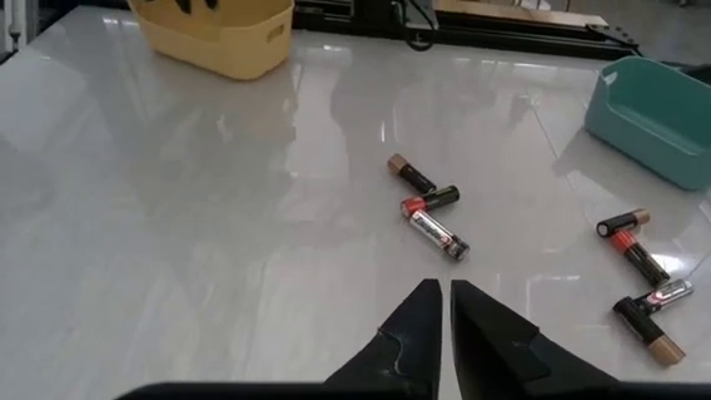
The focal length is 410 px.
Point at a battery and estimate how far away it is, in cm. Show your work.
Location: (427, 225)
Edges: (412, 213), (465, 255)
Apparent size = sqrt((465 - 412)^2 + (255 - 213)^2) = 68 px
Actual size: about 5.2 cm
Distance from the camera = focal length * actual size / apparent size = 410 * 5.2 / 68 = 31.4 cm
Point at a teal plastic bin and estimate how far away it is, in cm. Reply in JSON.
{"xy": [677, 124], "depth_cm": 44.4}
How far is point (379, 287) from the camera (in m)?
0.275
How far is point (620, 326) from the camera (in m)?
0.277
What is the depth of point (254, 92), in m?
0.418
